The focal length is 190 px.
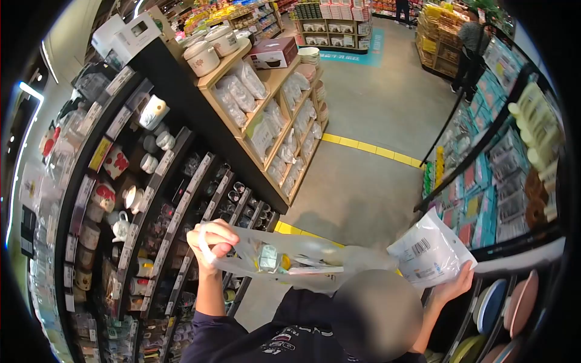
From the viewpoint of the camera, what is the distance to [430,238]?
295 mm

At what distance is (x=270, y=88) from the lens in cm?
89.4

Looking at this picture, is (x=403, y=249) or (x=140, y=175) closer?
(x=403, y=249)

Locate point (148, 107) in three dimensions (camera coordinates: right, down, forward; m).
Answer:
(-0.438, -0.256, 0.418)

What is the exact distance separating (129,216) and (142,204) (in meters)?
0.108

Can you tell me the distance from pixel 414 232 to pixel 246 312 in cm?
155.5

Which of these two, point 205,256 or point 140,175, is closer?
point 205,256

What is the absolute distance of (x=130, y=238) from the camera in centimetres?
46.9

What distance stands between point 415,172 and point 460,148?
0.933 m

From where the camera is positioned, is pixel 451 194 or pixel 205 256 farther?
pixel 451 194

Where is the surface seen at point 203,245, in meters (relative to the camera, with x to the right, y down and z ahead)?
(-0.123, 0.082, 0.241)

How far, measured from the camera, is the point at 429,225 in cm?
29.6

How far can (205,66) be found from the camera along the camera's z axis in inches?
20.33

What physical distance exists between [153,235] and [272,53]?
3.821 ft

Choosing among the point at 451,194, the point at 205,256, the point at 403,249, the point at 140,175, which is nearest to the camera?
the point at 205,256

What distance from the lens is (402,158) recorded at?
5.744 feet

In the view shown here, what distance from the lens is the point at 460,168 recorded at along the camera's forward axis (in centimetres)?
73.5

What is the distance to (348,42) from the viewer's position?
2626 millimetres

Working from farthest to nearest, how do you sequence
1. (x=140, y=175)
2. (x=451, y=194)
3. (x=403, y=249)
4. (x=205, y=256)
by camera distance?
1. (x=451, y=194)
2. (x=140, y=175)
3. (x=403, y=249)
4. (x=205, y=256)

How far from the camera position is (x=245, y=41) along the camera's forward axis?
609mm

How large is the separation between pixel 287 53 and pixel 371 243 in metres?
1.543

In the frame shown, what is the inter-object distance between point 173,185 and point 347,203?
1483 mm

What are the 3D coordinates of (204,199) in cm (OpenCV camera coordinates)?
(-40.0, 4.9, 83.2)
